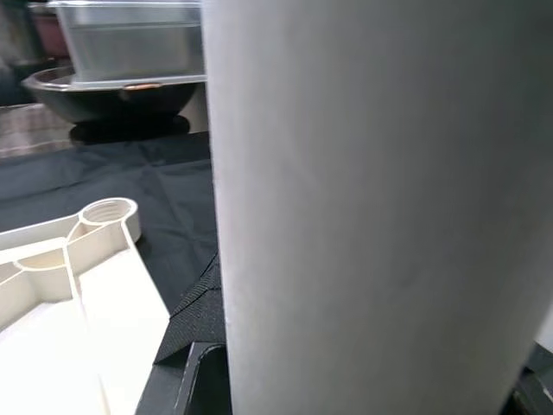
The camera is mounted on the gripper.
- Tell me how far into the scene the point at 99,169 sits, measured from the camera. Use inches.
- about 18 in
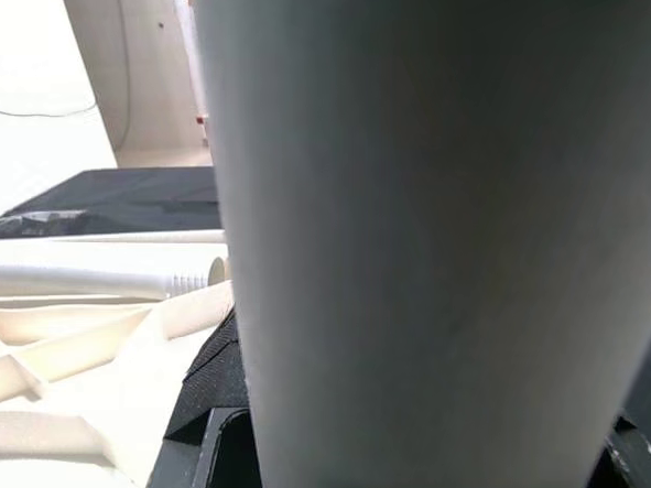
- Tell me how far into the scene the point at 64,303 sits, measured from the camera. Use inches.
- about 14 in
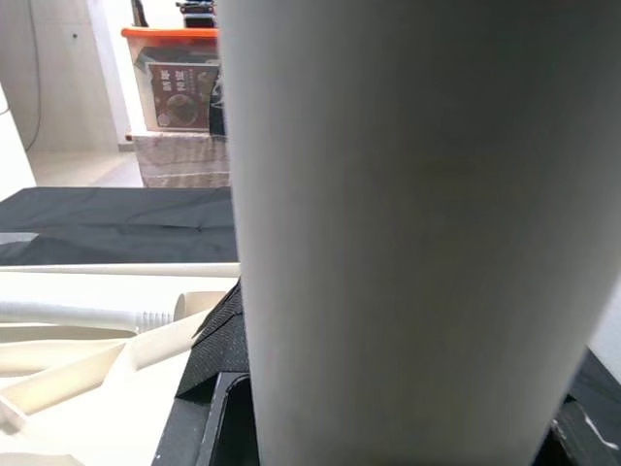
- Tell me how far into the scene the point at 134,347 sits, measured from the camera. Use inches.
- about 13 in
